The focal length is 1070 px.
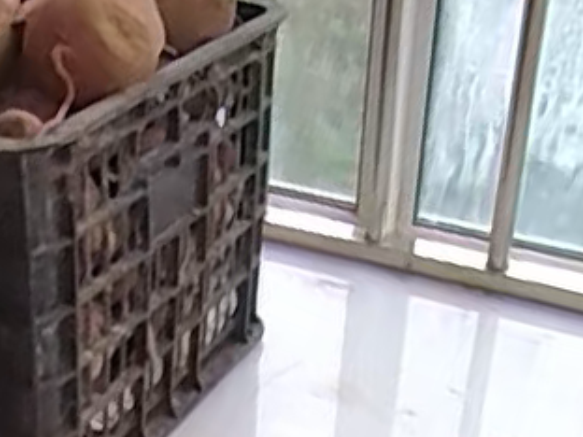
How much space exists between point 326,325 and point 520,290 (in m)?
0.186

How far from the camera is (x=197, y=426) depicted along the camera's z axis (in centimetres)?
86.1

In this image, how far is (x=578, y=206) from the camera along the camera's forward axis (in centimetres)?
104.8

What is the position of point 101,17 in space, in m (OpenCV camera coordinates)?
(-0.112, -0.119, 0.622)

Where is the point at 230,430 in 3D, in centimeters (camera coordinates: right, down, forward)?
(-5.0, 17.4, 88.7)

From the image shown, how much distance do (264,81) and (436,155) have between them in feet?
0.999

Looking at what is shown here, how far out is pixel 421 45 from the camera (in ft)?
3.380

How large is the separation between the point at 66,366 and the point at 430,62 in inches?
21.16

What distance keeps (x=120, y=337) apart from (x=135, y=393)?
6.3 cm

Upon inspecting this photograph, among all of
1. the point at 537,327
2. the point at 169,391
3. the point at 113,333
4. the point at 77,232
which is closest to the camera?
the point at 77,232

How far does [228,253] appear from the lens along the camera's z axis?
856 mm

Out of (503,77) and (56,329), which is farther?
(503,77)

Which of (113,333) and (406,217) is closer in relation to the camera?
(113,333)

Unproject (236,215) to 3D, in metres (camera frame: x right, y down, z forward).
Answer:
(-0.044, -0.002, 0.847)

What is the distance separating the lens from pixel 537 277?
1026 millimetres

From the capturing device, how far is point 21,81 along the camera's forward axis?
64.0 cm

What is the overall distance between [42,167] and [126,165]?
8.5cm

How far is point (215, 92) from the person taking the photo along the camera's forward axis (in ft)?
2.500

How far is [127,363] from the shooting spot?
2.480 ft

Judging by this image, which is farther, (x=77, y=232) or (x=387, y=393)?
(x=387, y=393)

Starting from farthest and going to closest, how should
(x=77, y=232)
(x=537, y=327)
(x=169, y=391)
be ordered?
(x=537, y=327)
(x=169, y=391)
(x=77, y=232)

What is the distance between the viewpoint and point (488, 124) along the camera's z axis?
1041 mm

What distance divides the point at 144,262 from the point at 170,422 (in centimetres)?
16.5
